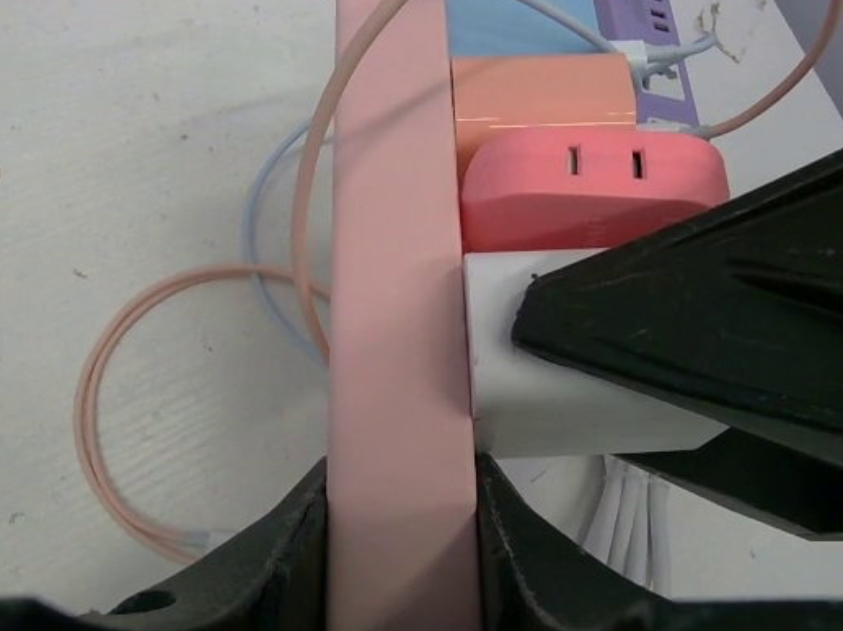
Looking at this image, would you say the light-blue block at (489, 25) sits to the right of the gripper? Answer: yes
Would going 8.1 in forward take the gripper's fingertips beyond the light-blue block at (489, 25)? Answer: yes
